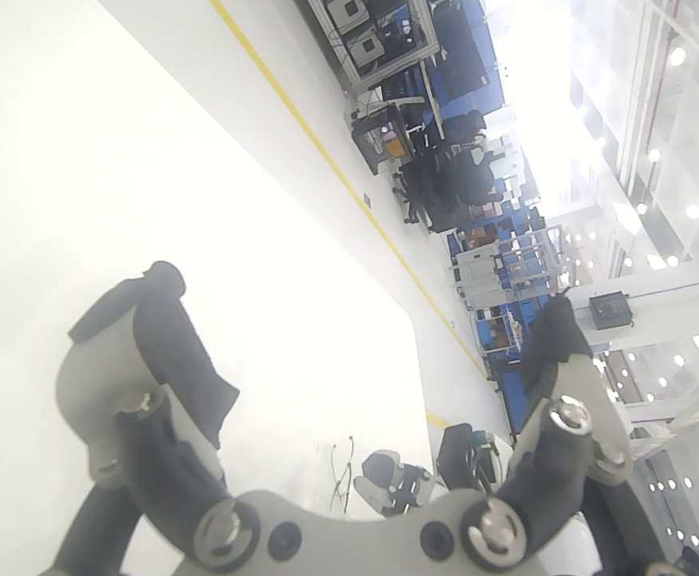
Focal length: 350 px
Input: Okay, the point at [392, 267] versus the point at [548, 17]: which one's closer to the camera?
Output: The point at [392, 267].
Input: Tell me the distance from the viewpoint to the point at [679, 246]. Answer in feet.
Output: Approx. 17.8 feet.
Input: please estimate depth for the point at [268, 98]
Answer in feet.
Output: Approx. 6.7 feet.
Input: At what distance from the camera does the point at [491, 268] appear, in feet?
Output: Approx. 19.1 feet.
